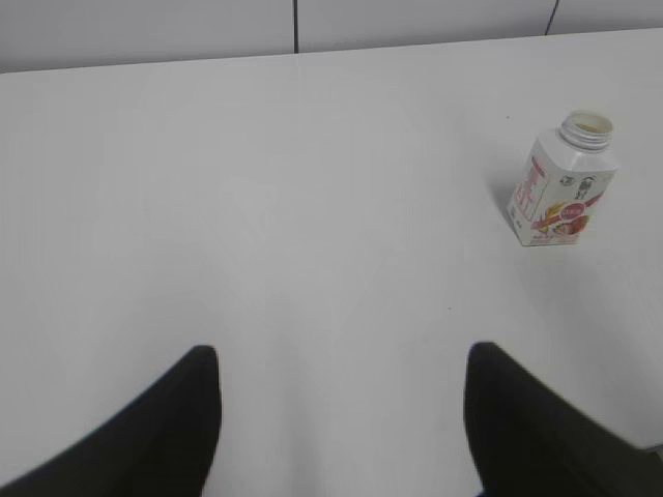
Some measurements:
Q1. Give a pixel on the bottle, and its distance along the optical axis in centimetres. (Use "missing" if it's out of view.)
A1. [561, 181], 40.8 cm

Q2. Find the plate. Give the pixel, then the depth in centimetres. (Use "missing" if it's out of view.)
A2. missing

